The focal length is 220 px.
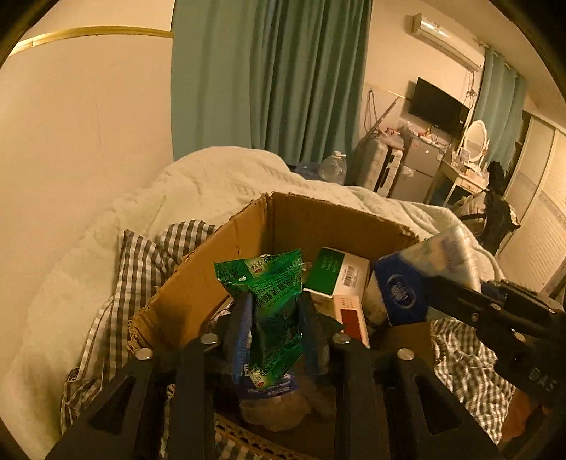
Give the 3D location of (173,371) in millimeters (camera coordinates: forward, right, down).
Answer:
(61, -36, 46)

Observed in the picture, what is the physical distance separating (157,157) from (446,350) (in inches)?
37.52

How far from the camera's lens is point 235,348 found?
0.07 meters

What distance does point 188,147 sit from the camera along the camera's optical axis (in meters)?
0.86

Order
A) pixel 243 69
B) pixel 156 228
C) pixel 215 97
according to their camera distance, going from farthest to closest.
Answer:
pixel 243 69 > pixel 215 97 > pixel 156 228

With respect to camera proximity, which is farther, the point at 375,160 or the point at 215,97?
the point at 375,160

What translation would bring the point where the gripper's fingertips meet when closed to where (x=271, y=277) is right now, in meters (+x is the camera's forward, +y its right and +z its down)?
(0.002, -0.001, -0.013)

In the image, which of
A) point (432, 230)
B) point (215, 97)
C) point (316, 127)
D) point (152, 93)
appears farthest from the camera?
point (316, 127)

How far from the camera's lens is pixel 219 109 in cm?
102.1

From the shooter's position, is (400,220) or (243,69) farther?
(243,69)

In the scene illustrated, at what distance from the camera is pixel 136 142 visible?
0.47 meters

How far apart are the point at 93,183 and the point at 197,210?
275 millimetres

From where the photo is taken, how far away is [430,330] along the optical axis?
152 millimetres

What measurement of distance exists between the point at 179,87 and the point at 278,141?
5.377 feet

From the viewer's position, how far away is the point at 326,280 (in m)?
0.26

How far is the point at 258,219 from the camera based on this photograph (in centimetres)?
28.7

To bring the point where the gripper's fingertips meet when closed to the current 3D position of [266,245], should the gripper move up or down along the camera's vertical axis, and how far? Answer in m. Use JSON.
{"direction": "up", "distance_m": 0.030}

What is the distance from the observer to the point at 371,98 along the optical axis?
1.59 m

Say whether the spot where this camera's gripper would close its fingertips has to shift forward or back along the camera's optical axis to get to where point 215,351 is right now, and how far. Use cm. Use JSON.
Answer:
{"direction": "back", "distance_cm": 5.8}

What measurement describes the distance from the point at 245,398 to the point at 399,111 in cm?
236.7

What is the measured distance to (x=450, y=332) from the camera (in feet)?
1.17

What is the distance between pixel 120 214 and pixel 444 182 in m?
2.48

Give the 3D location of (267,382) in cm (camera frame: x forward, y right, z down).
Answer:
(10.7, -0.4, 8.1)

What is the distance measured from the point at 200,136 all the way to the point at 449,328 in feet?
3.98

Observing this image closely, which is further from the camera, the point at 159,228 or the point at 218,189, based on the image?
the point at 218,189

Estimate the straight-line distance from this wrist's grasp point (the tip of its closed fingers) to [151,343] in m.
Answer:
0.12

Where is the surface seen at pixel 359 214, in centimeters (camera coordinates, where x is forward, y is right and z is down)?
(26.8, 11.1, -3.6)
